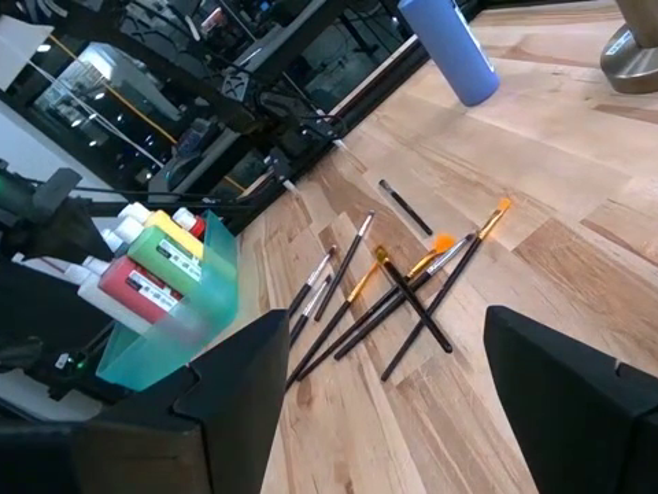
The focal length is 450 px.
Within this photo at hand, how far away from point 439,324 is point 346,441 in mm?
103

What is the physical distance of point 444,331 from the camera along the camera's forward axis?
30.7 centimetres

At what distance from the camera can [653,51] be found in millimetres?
317

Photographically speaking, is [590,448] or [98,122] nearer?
[590,448]

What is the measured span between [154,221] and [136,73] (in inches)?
139.22

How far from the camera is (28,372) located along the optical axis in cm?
81.0

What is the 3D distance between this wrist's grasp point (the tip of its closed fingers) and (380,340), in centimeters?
24.5

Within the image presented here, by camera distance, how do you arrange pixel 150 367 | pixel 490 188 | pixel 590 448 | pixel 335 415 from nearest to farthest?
pixel 590 448 → pixel 335 415 → pixel 490 188 → pixel 150 367

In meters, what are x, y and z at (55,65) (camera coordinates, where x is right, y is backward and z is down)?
(-2.066, -3.446, -1.375)

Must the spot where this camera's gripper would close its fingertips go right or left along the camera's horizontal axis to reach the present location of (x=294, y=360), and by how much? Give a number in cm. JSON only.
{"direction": "left", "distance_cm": 4.8}

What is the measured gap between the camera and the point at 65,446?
0.036m

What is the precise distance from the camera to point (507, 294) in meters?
0.290

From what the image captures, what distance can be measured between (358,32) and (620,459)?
16.038ft

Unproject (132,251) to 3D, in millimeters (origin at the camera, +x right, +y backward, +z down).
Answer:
(-228, -528, 6)

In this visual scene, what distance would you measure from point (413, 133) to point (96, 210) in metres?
0.496

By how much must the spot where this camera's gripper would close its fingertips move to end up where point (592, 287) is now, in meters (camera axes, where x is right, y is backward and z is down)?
(0.138, -0.142, 0.005)

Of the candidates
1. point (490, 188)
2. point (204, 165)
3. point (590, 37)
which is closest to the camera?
point (490, 188)

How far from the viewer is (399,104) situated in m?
0.659

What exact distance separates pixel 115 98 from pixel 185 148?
2.713m

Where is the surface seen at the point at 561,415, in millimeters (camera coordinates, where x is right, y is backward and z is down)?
(39, -73, 28)

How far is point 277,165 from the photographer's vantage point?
2.542ft

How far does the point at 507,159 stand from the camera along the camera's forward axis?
15.26 inches

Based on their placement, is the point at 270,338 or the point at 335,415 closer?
the point at 270,338

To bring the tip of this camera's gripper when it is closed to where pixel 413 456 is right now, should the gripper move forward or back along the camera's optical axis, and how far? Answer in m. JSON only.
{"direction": "forward", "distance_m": 0.151}

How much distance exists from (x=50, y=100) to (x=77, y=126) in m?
0.252

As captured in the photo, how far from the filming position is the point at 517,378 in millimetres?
87

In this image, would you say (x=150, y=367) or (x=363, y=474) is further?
(x=150, y=367)
